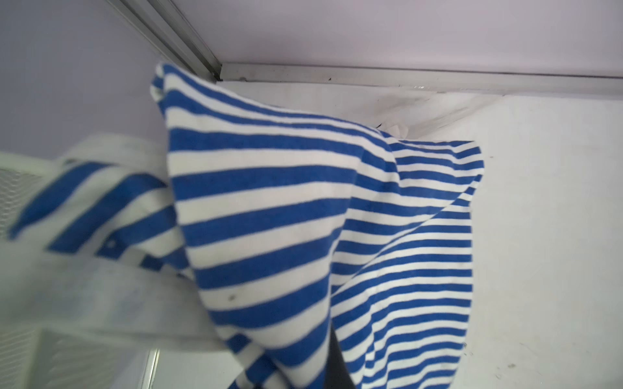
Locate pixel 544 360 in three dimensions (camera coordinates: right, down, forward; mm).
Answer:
(191, 127, 175)

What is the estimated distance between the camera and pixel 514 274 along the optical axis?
187 millimetres

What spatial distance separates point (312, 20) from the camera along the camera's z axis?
0.211m

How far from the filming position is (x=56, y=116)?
17.2cm

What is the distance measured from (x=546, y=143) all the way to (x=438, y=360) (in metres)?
0.198

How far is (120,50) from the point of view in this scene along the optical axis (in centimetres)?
20.9

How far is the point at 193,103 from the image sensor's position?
0.062 meters

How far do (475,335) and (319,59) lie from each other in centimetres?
29.8

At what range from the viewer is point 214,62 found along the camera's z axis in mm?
287

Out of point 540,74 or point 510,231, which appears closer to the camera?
point 510,231

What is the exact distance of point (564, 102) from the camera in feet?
0.644

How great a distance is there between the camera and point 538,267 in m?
0.184

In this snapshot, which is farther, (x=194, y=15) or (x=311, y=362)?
(x=194, y=15)

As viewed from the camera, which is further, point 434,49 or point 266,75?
point 266,75

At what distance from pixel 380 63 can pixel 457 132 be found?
10.8cm

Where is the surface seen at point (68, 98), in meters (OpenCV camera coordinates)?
(-0.194, -0.071, 0.178)

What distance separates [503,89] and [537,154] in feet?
0.214
